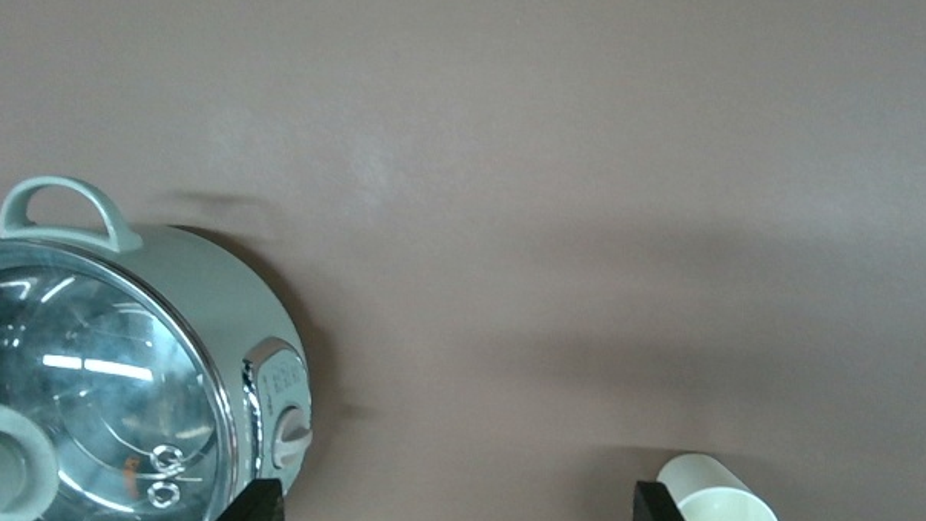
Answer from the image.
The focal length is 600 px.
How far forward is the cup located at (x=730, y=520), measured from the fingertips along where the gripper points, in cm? 21
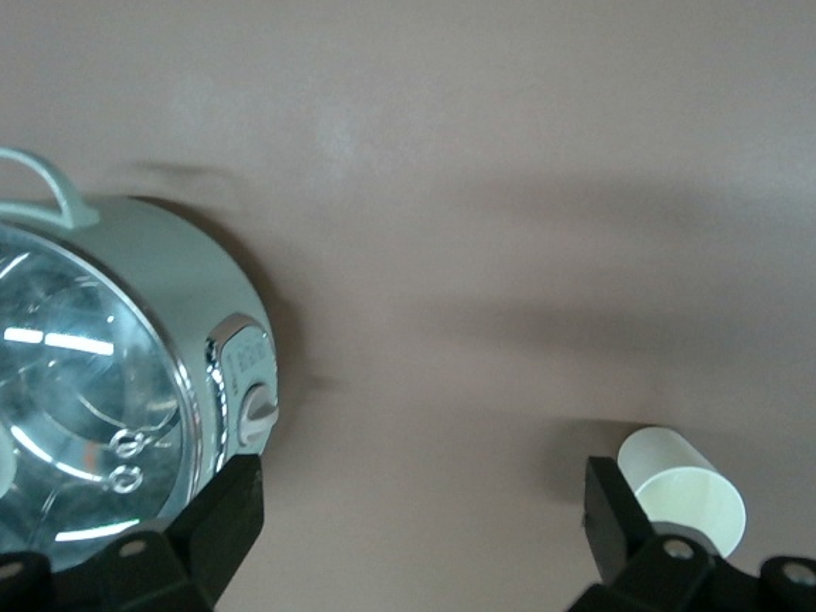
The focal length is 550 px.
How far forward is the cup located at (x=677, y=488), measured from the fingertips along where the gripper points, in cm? 19
